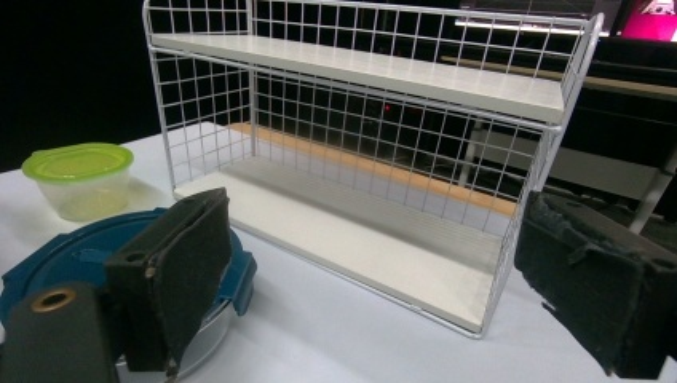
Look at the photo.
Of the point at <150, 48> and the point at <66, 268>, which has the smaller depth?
the point at <66, 268>
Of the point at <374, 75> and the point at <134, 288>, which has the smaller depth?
the point at <134, 288>
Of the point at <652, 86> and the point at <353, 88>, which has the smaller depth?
the point at <353, 88>
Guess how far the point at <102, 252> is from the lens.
25.0 cm
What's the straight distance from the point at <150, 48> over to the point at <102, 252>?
23.3 cm
